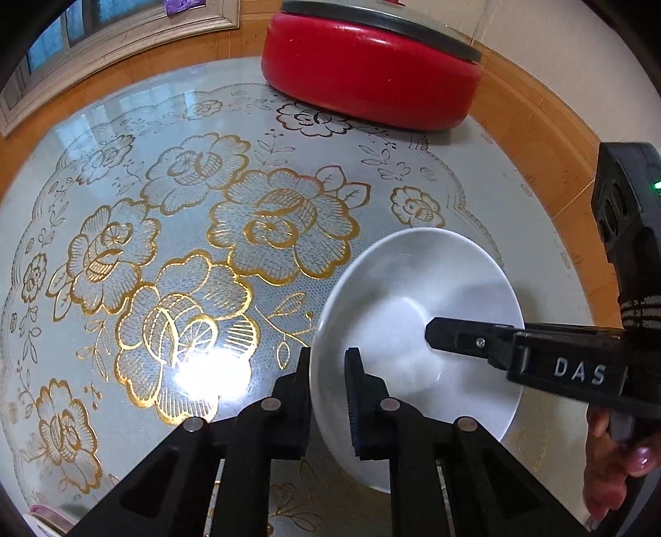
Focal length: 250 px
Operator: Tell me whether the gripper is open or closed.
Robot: The gripper is partly open, with a gap between its two fingers.
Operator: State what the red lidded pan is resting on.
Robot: the round table
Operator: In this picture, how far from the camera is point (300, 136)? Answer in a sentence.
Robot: The camera sees point (300, 136) at a depth of 23.0 centimetres.
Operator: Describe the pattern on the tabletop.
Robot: gold-outlined flowers and leaves
